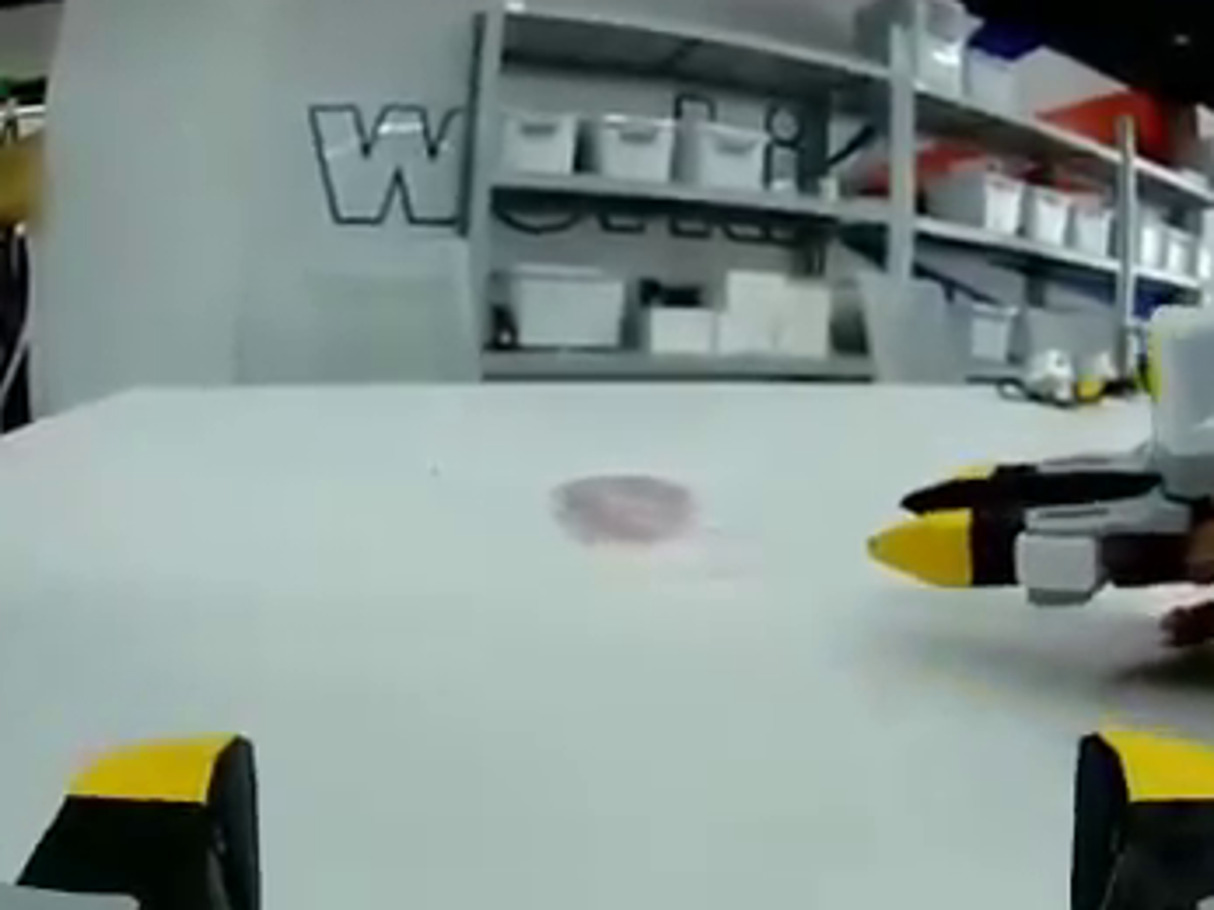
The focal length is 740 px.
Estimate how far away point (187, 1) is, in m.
2.03
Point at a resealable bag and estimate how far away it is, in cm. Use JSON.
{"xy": [624, 509], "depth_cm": 44.9}
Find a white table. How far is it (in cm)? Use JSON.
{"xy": [582, 705], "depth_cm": 23.2}
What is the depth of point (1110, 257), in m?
3.38
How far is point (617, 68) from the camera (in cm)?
274.5
